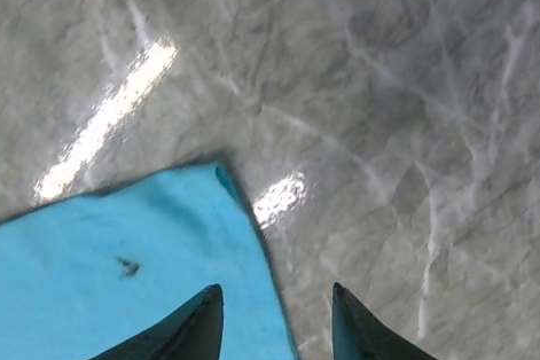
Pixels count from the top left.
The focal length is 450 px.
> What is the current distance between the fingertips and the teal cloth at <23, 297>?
Distance from the claw tips to the teal cloth at <23, 297> is estimated at 6.0 inches.
